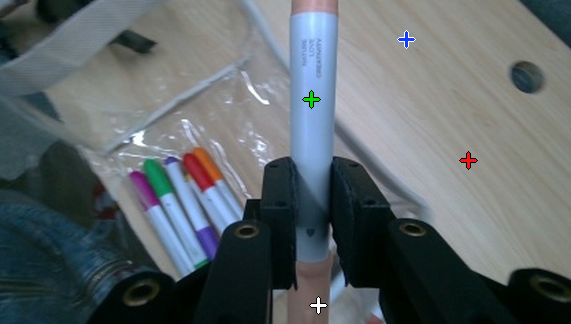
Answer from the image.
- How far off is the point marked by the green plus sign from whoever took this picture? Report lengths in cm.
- 9.6 centimeters.
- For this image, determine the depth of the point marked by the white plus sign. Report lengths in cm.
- 12.3 centimeters.
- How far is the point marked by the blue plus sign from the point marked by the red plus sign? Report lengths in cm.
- 18.0 centimeters.
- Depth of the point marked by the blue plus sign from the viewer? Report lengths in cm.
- 40.2 centimeters.
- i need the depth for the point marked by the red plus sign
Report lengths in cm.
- 36.7 centimeters.
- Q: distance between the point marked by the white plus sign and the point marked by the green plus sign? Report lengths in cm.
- 8.4 centimeters.
